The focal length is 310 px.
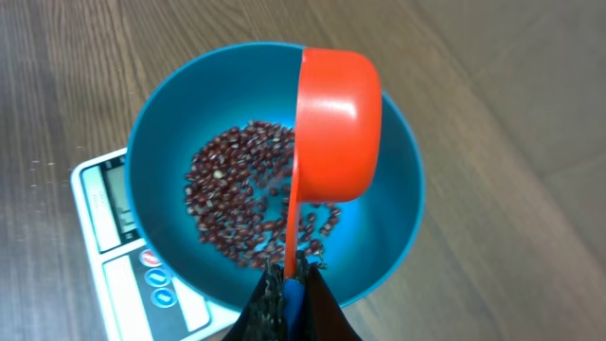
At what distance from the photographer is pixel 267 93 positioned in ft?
0.780

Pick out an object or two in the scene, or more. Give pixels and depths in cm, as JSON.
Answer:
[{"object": "red scoop", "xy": [336, 123], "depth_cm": 10.4}]

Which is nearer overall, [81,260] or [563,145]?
[81,260]

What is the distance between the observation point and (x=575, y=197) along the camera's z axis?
0.327m

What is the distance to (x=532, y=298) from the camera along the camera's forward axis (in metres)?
0.282

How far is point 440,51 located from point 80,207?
427 millimetres

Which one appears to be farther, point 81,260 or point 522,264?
point 522,264

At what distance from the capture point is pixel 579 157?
0.313 m

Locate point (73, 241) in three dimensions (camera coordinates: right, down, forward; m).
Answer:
(-0.167, 0.053, 0.224)

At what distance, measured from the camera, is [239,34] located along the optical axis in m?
0.338

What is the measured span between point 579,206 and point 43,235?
0.497m

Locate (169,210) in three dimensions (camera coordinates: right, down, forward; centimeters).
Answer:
(-8.1, 2.6, 19.0)

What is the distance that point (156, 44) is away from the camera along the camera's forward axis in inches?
12.19

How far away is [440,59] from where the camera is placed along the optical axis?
393 mm

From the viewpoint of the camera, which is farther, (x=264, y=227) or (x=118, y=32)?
(x=118, y=32)

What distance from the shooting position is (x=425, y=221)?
29.2 cm

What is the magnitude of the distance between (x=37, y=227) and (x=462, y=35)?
19.45 inches

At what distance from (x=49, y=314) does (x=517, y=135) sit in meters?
0.472
